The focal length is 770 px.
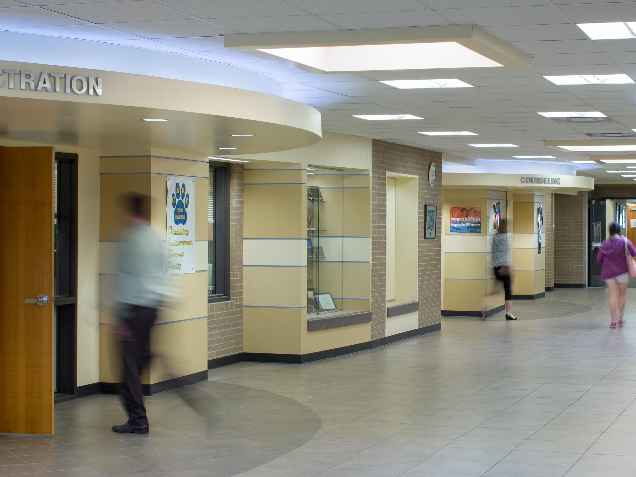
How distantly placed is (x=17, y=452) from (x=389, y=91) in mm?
4178

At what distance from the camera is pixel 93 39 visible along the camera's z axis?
5.22 m

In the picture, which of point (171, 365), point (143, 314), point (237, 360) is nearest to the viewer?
point (143, 314)

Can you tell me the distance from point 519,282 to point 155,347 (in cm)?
1261

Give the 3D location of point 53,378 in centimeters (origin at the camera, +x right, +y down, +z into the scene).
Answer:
(-206, 109, 608)

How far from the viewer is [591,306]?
53.7 feet

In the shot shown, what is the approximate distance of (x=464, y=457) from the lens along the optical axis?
17.3 feet

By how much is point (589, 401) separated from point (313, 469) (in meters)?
3.20

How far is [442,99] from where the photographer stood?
24.0 feet

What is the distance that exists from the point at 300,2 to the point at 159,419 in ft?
12.5

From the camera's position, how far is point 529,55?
5371mm

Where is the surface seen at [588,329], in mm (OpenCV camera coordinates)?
(4422, 1483, 12463)

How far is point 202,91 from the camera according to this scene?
204 inches

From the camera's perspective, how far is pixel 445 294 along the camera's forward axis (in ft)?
49.8

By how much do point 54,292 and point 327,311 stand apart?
13.4ft

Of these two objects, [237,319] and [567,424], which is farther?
[237,319]

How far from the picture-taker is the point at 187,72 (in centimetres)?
582

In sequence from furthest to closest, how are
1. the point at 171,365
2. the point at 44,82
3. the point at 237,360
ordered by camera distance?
the point at 237,360, the point at 171,365, the point at 44,82

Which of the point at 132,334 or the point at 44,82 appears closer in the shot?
the point at 44,82

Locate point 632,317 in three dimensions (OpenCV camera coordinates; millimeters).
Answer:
(5737, 1445, 13851)

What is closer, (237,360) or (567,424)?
(567,424)

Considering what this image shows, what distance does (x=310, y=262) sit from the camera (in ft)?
33.0

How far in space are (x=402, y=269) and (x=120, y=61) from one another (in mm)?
7454
